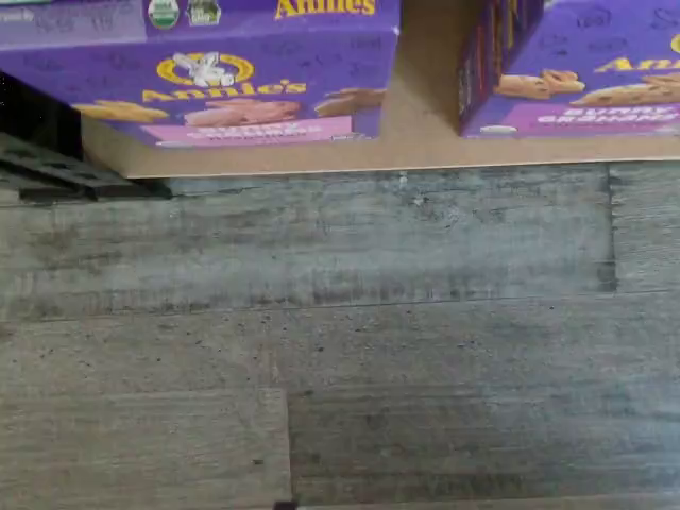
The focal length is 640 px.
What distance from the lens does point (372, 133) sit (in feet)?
1.241

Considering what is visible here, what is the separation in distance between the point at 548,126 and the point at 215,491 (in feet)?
1.105

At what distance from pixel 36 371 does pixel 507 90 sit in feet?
1.266

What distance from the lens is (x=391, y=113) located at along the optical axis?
15.75 inches

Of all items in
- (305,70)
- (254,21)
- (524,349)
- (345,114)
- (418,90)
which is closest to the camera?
(254,21)

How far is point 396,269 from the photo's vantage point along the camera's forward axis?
468 millimetres

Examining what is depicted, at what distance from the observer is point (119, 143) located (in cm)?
40.3

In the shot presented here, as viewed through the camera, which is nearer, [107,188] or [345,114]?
[345,114]

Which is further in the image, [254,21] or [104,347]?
[104,347]

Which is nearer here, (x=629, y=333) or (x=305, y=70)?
(x=305, y=70)

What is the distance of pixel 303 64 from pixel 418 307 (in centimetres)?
26.5

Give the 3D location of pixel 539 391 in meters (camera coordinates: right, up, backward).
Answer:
(0.136, -0.089, -0.460)

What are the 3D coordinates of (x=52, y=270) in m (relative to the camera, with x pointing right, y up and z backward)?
(-0.219, -0.003, -0.477)

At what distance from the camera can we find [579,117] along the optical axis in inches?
13.39

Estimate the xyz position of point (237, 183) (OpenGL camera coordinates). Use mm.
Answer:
(-83, 62, -475)

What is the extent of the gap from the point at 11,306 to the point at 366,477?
0.950 feet

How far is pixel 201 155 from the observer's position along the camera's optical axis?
40.1 cm

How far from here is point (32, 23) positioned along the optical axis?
0.200 m

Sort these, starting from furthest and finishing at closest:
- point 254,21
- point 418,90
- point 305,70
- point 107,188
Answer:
point 107,188 → point 418,90 → point 305,70 → point 254,21

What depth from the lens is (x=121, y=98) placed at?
0.262 metres

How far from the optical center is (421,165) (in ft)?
1.318

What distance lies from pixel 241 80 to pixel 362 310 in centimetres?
25.1

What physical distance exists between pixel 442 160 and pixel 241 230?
16.1 cm
